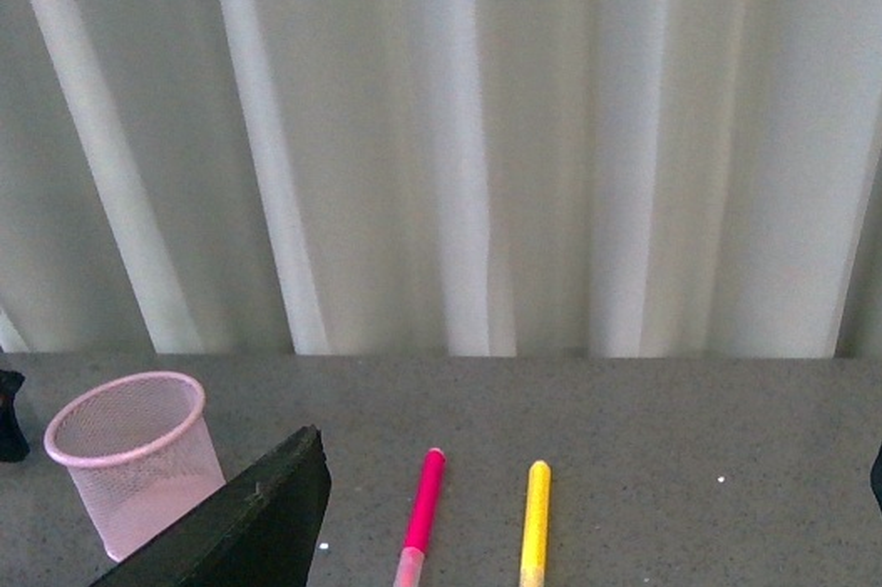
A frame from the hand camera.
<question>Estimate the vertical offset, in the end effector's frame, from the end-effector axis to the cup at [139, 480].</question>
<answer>8.8in down</answer>
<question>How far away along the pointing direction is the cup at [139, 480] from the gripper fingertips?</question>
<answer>roughly 8.4in</answer>
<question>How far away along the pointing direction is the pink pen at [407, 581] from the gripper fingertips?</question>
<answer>roughly 7.8in</answer>
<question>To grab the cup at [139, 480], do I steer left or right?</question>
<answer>left</answer>
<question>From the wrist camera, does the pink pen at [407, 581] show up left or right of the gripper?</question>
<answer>left</answer>
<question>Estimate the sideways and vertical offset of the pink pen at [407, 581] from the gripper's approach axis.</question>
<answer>3.5in to the left, then 11.6in down</answer>
